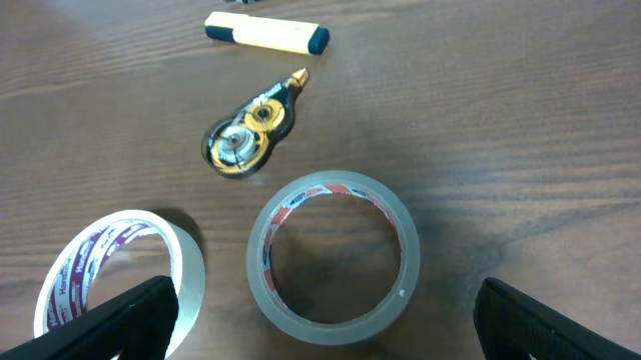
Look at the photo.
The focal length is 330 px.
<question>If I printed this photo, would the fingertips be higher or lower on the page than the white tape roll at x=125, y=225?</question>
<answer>lower</answer>
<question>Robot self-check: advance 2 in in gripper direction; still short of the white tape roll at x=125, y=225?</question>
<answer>yes</answer>
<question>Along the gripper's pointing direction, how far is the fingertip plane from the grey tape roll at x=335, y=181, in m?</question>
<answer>about 0.102 m</answer>
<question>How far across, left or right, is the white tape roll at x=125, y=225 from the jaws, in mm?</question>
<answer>left by 125 mm</answer>
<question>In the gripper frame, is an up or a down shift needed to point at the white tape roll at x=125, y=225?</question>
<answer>down</answer>
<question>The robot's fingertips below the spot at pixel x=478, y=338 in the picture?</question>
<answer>no</answer>
